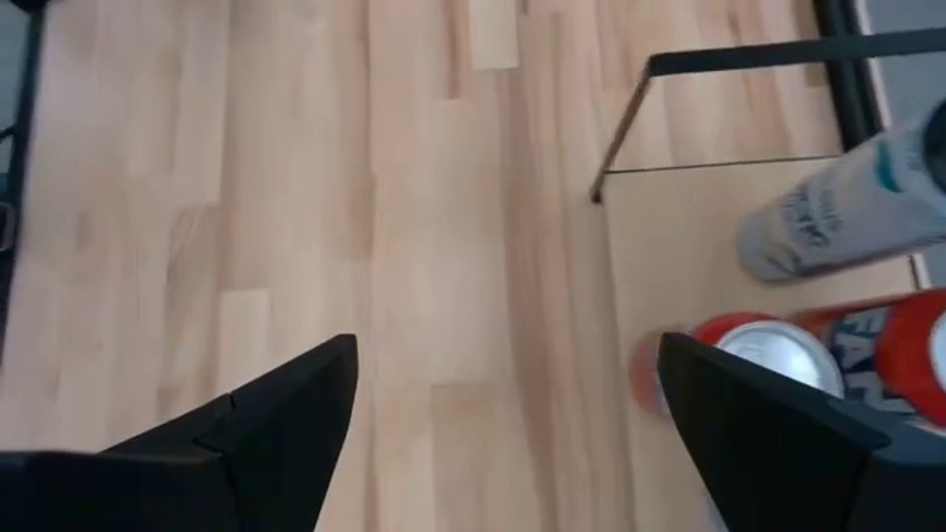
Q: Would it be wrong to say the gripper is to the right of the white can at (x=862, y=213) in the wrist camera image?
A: Yes
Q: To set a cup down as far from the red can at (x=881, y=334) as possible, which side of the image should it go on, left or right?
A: Left
